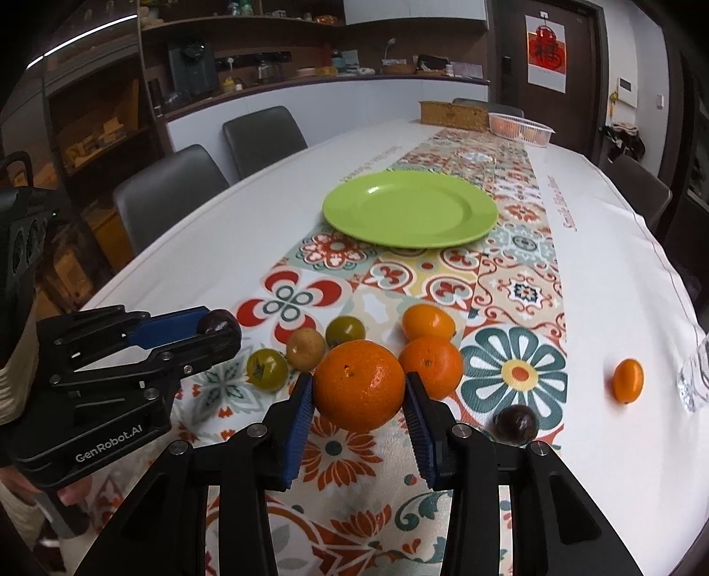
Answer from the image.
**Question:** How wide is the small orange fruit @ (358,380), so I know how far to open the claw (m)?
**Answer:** 0.036 m

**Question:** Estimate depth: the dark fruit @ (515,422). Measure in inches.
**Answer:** 5.0 in

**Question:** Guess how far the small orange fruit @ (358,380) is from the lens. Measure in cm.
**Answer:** 9.9 cm

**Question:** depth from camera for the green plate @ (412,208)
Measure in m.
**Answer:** 0.326 m

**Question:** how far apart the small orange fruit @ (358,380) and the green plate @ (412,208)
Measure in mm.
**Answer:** 280 mm

